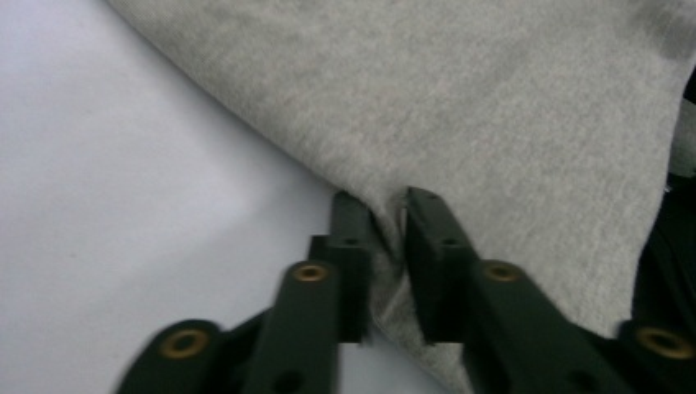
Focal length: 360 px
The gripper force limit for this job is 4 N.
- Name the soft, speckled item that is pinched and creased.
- a piece of grey fabric
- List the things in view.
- grey fabric, black gripper fingers, white surface
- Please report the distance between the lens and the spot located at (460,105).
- 12.8 cm
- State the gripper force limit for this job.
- 4 N
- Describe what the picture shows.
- A black two-fingered gripper is pinching the edge of a grey piece of fabric over a plain white surface.
